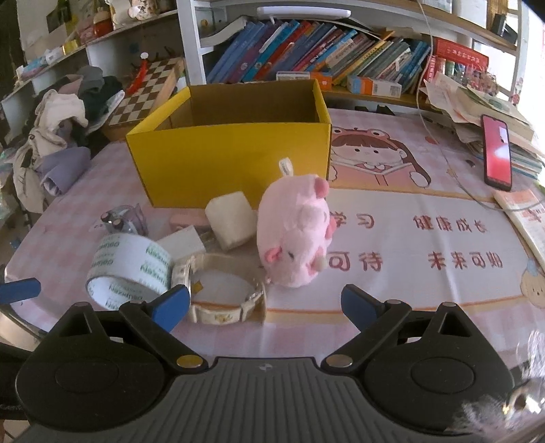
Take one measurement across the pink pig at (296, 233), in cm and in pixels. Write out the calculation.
Physical size ~ 10.5 cm
Edges: (296, 175), (296, 287)
Size in the image = 287 - 175 = 112 px
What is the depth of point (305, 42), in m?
0.540
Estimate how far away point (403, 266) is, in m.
0.248
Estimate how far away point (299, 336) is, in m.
0.208
